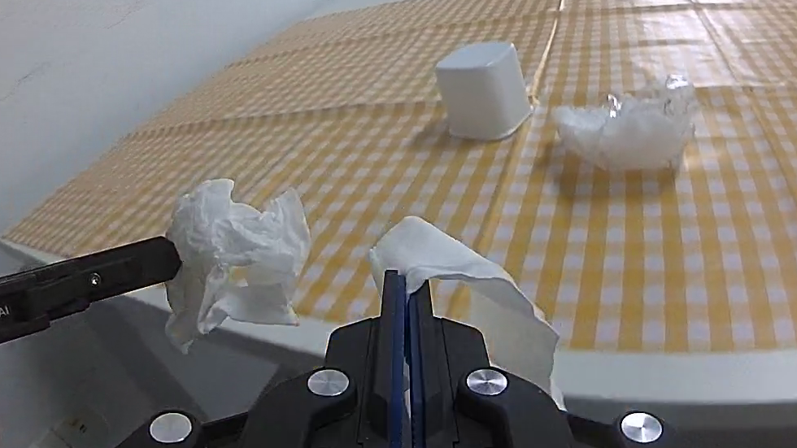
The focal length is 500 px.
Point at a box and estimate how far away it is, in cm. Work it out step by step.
Pixel: (480, 92)
Opposite edges: (442, 103), (525, 81)
Span in the image = √((525 − 442)² + (103 − 81)²) = 86 px
Real span ≈ 6.9 cm
Depth = focal length × real span / span in the image = 500 × 6.9 / 86 = 40.1 cm
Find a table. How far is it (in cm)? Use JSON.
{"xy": [771, 375], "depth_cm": 15.6}
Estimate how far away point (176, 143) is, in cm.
59.6
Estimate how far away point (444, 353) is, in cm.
9.9
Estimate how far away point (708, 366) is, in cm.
17.4
